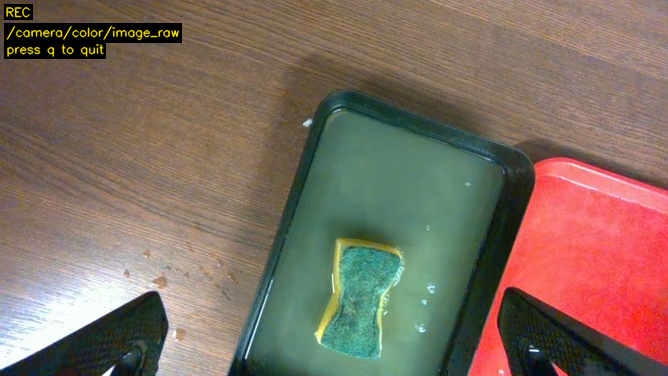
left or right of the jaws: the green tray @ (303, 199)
left
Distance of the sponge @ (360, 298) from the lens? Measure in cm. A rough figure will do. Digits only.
16
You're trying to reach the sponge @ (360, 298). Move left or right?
right
